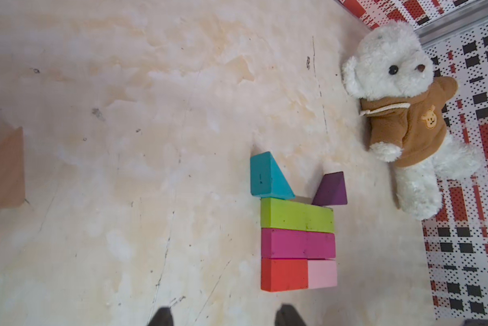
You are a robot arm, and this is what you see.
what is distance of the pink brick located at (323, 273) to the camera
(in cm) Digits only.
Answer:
32.7
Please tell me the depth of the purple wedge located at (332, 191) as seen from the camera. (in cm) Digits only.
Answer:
35.2
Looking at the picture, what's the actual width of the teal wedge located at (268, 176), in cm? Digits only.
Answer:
3.6
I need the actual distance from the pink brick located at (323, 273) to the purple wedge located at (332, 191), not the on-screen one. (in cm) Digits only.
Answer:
9.5
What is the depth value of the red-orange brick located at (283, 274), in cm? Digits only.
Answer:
28.4
